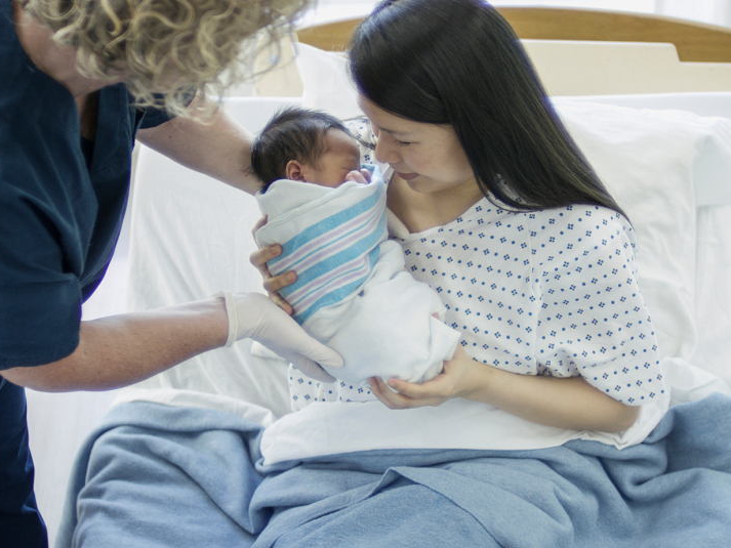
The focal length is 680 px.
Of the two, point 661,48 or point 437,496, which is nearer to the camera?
point 437,496

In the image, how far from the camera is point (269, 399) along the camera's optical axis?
5.32ft

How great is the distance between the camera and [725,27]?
2171 millimetres

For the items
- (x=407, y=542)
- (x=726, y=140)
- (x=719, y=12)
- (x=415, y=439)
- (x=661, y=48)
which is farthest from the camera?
(x=719, y=12)

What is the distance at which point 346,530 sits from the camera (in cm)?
104

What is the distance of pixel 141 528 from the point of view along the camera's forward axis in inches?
45.6

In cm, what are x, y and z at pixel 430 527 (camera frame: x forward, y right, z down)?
(102, 9, 37)

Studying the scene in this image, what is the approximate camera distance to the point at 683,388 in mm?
1426

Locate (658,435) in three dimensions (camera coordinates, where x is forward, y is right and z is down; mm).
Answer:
(1288, 536, 297)

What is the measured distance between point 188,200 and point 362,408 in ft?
2.71

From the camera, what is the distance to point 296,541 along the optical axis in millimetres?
1051

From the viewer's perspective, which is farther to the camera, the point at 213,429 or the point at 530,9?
the point at 530,9

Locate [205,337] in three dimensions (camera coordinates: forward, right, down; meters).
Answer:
(0.97, -0.23, 0.09)

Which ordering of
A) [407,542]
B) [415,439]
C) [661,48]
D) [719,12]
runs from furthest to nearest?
[719,12], [661,48], [415,439], [407,542]

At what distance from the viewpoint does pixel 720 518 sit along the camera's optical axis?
3.65 ft

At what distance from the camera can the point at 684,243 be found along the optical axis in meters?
1.63

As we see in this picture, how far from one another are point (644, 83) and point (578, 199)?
113 cm

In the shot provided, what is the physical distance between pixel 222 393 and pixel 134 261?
0.41 metres

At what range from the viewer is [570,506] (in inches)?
44.7

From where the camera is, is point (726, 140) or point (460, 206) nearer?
point (460, 206)

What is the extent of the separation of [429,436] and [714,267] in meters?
0.90

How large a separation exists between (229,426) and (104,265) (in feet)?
1.57

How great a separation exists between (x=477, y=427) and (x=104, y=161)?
75 cm
